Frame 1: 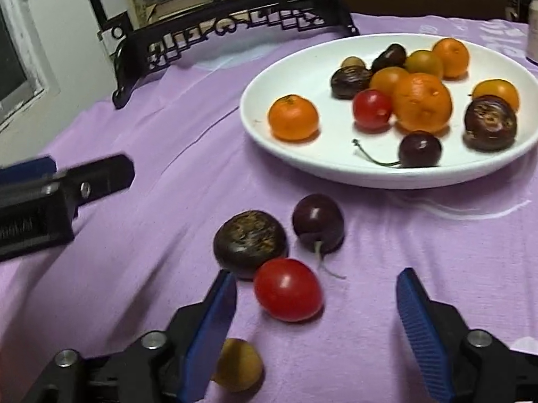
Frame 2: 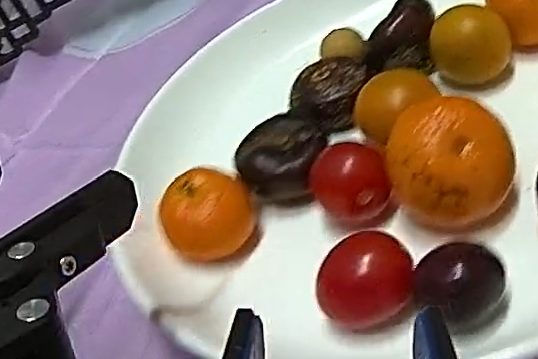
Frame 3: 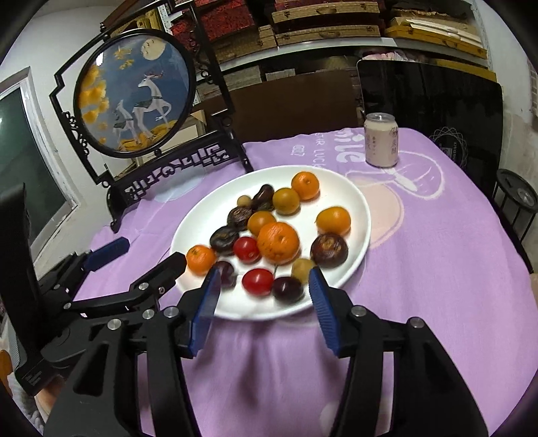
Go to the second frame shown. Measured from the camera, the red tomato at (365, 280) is 185 mm away.
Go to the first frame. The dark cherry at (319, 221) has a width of 26 mm.
